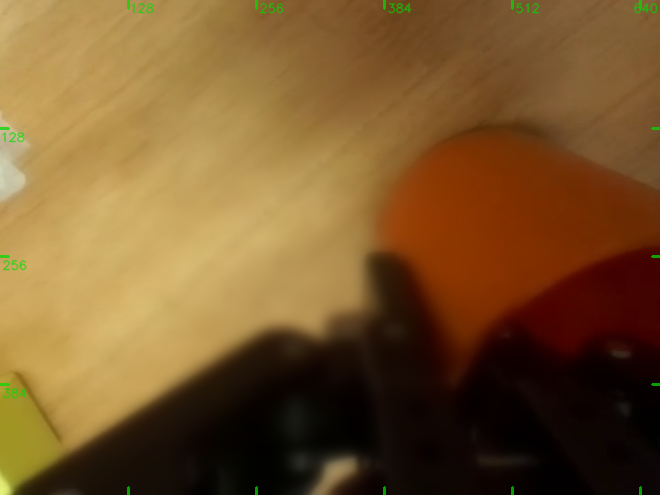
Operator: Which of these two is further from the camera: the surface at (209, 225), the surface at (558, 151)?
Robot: Of the surface at (209, 225) and the surface at (558, 151), the one with the larger depth is the surface at (209, 225).
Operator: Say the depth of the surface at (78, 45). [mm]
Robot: The camera sees the surface at (78, 45) at a depth of 172 millimetres.
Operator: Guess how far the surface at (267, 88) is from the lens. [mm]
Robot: The distance from the camera to the surface at (267, 88) is 184 millimetres.
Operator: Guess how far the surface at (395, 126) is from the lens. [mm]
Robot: Relative to the camera, the surface at (395, 126) sits at a depth of 194 millimetres.
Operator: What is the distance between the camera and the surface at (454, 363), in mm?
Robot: Judging by eye, the surface at (454, 363) is 131 millimetres from the camera.
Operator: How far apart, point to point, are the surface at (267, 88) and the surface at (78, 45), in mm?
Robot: In the real scene, the surface at (267, 88) and the surface at (78, 45) are separated by 49 millimetres, point to point.
